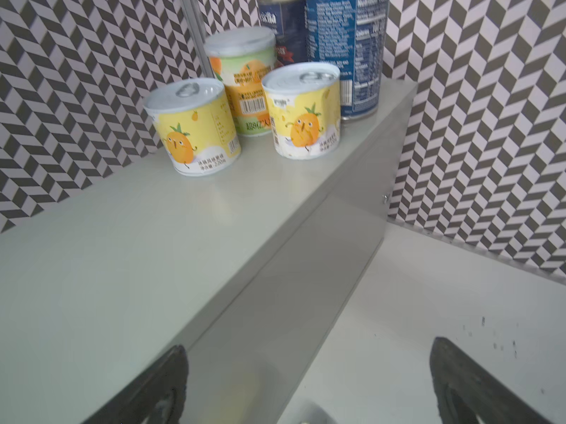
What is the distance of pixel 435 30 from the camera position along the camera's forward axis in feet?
1.29

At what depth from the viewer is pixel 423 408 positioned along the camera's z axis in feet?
1.13

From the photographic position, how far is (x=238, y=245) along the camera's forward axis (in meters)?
0.18

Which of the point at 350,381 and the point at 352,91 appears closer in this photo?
the point at 352,91

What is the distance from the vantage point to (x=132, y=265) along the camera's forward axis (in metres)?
0.18

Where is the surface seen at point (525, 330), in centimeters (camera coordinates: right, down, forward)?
(45.7, 20.8, 39.2)

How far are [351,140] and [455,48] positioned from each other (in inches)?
12.32

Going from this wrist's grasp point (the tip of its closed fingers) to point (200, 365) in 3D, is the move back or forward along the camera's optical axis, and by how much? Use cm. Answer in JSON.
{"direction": "forward", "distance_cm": 7.5}

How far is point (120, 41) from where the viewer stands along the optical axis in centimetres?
59.6

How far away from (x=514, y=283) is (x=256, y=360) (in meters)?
0.57

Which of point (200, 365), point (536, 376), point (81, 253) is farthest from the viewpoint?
point (536, 376)

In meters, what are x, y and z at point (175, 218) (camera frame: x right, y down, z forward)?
(-0.092, 0.007, 0.214)

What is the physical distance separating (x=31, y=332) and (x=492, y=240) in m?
0.74

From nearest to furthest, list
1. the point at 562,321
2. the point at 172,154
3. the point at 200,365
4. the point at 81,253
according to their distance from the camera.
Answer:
the point at 200,365 → the point at 81,253 → the point at 172,154 → the point at 562,321

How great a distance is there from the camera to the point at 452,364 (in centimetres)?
7.0

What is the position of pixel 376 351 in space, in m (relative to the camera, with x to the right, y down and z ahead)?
(0.175, 0.245, 0.414)

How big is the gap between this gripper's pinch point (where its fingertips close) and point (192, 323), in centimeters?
8.4

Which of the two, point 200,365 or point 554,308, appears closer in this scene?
point 200,365

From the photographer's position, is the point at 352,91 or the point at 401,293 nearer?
the point at 352,91

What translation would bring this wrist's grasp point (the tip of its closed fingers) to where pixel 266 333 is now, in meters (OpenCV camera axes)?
(-0.023, 0.059, 0.142)

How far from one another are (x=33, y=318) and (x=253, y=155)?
0.680 ft

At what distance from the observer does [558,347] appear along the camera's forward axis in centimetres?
36.4

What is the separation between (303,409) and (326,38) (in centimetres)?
48.9

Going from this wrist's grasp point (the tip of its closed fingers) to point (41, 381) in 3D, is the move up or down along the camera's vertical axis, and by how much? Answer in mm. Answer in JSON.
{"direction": "down", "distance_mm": 31}

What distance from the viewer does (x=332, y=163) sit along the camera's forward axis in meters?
0.23

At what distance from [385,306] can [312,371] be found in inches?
7.56

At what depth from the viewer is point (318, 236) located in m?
0.25
